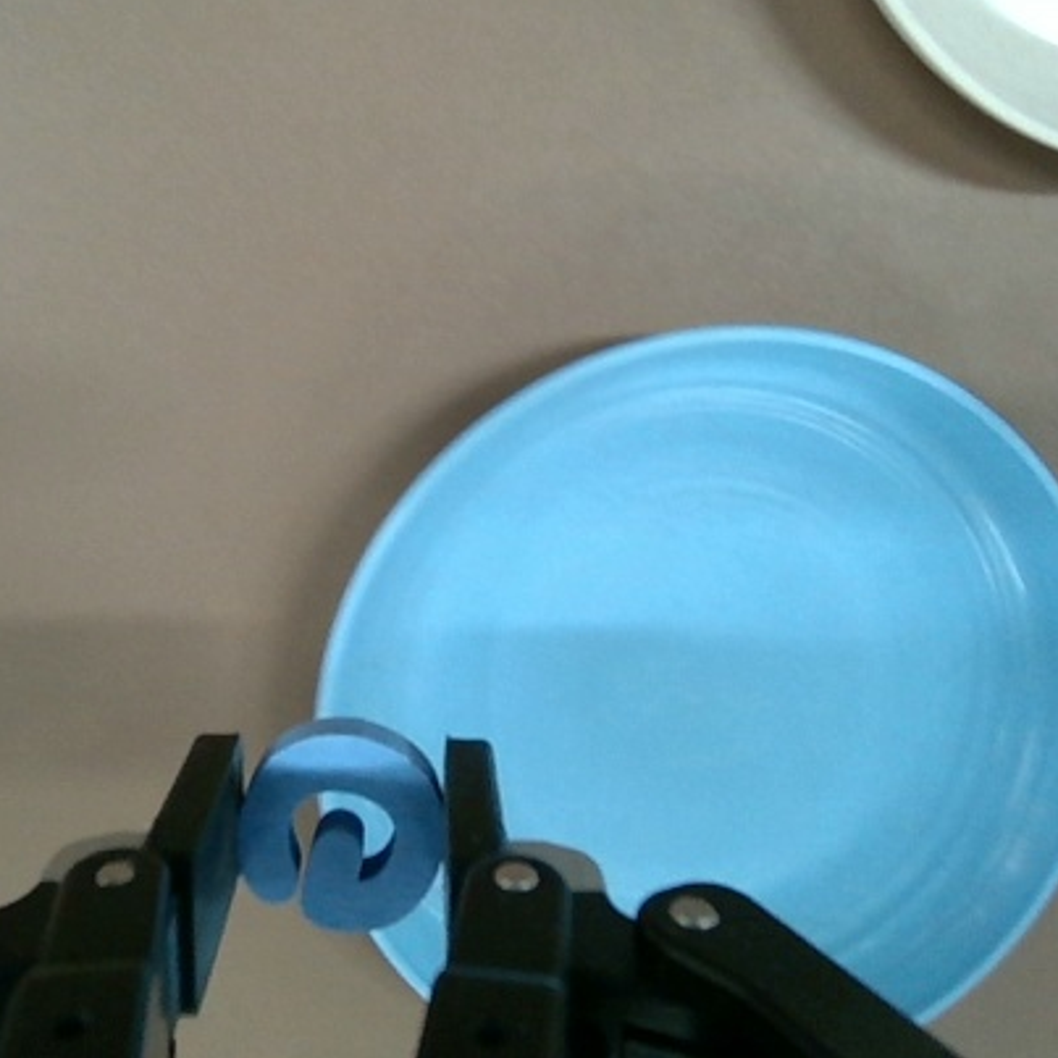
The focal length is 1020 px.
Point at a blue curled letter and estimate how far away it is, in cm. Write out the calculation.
Location: (347, 757)
Endpoints: (304, 909), (388, 731)
Size in pixels = sqrt((388 - 304)^2 + (909 - 731)^2) = 197 px
Actual size ≈ 3.0 cm
Depth = focal length * actual size / size in pixels = 1020 * 3.0 / 197 = 15.5 cm
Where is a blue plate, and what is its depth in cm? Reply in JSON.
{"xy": [760, 602], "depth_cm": 26.4}
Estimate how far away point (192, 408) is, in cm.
25.0
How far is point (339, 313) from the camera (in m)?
0.25
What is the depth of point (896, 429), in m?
0.25
